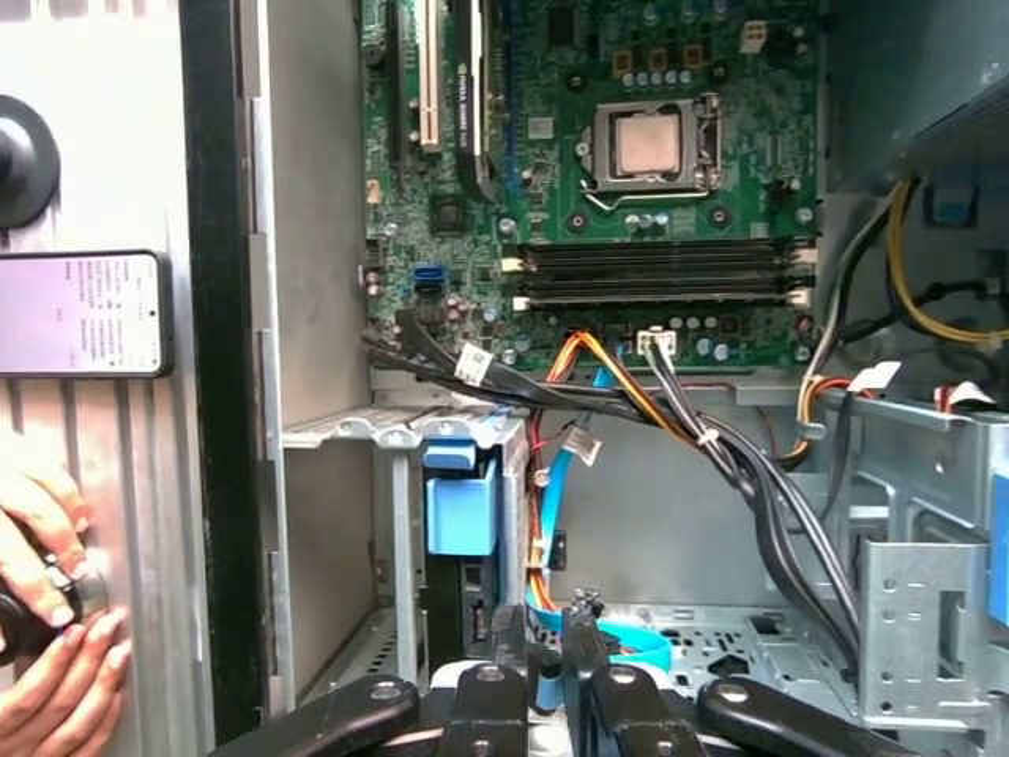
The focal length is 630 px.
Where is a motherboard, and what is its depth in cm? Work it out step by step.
Location: (587, 164)
Opposite edges: (366, 185), (817, 185)
Size in the image = 817 - 366 = 451 px
Real size: about 24.3 cm
Distance = focal length * real size / size in the image = 630 * 24.3 / 451 = 33.9 cm
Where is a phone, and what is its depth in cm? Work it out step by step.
Location: (82, 314)
Opposite edges: (86, 253), (86, 377)
Size in the image = 377 - 253 = 124 px
Real size: about 7.8 cm
Distance = focal length * real size / size in the image = 630 * 7.8 / 124 = 39.6 cm
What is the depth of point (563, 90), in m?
0.34
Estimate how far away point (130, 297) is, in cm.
38.2
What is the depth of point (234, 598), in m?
0.21
